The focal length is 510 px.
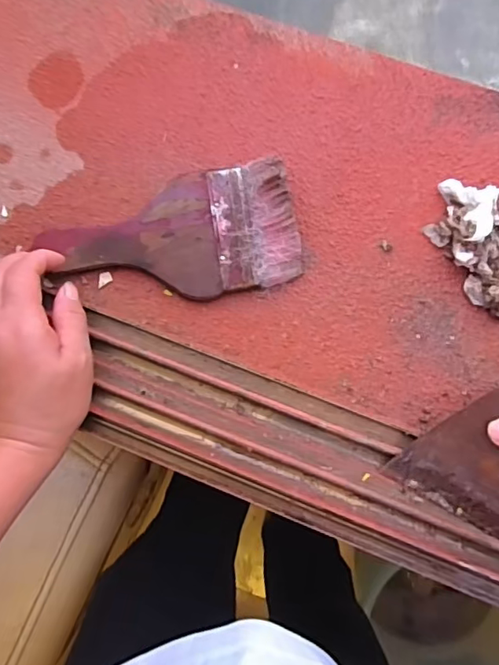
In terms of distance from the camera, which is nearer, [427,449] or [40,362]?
[40,362]

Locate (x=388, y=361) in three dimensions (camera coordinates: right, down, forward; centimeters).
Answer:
(9.9, 1.9, 37.5)

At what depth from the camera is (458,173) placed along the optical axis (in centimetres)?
37.0

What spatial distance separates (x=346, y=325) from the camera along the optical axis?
1.236ft

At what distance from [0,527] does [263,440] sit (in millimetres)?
169

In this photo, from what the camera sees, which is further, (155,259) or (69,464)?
(69,464)

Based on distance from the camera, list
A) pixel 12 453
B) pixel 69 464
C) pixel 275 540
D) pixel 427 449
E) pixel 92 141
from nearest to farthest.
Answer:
pixel 12 453, pixel 427 449, pixel 92 141, pixel 69 464, pixel 275 540

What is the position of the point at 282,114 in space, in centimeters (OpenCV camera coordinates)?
(2.5, -16.6, 37.7)

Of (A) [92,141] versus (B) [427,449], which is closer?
(B) [427,449]

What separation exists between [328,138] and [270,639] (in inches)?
14.59

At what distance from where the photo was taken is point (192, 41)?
0.378 meters

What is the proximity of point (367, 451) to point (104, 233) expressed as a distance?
24.6cm

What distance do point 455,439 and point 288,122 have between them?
0.820 feet

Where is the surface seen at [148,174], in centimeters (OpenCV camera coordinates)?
(-7.8, -12.1, 38.3)

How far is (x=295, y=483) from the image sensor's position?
362mm

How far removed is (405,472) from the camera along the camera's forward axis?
356mm

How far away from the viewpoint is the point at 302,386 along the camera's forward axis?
378 mm

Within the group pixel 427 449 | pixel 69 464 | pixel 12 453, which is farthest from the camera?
pixel 69 464

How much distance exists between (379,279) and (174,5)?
0.867 feet

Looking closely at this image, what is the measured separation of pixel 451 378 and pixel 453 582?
0.426 feet

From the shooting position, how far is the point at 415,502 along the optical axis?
358 mm

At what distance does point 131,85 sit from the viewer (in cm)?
38.2

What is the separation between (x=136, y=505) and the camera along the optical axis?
0.887 metres
